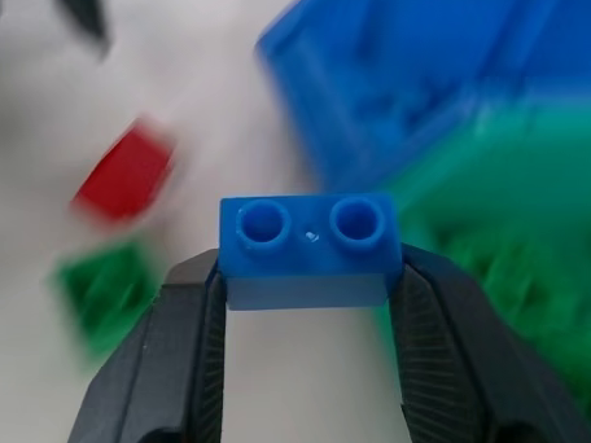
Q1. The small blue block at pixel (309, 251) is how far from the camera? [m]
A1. I'd say 0.090 meters.

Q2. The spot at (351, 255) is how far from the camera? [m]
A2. I'd say 0.090 meters.

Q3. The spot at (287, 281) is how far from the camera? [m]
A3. I'd say 0.091 meters.

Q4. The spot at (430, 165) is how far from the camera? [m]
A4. I'd say 0.163 meters.

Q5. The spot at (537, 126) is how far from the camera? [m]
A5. I'd say 0.159 meters.

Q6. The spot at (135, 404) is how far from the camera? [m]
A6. I'd say 0.060 meters.

